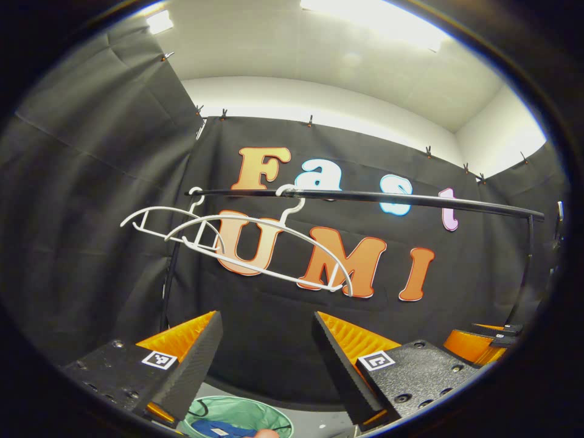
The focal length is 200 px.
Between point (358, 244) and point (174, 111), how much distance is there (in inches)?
46.46

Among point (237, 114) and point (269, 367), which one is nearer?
point (269, 367)

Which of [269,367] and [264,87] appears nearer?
[269,367]

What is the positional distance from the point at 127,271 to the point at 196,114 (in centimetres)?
110.8

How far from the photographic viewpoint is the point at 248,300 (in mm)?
715

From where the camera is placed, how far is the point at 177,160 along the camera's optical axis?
0.912 meters

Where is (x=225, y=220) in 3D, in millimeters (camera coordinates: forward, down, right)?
(795, 7, -281)

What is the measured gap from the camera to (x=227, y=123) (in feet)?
3.161

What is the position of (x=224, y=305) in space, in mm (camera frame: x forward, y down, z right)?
(719, 419, -281)

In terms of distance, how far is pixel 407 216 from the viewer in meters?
0.748

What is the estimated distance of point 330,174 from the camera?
0.822m

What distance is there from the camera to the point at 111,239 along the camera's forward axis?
0.537m

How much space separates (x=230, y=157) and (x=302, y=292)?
2.561 ft

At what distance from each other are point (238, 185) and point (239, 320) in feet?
2.231

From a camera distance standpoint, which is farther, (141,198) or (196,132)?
(196,132)

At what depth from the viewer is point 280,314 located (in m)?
0.686

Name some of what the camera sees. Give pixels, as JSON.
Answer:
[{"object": "blue fabric", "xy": [215, 429]}, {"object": "black metal rail", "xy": [399, 197]}]

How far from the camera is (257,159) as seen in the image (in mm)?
871
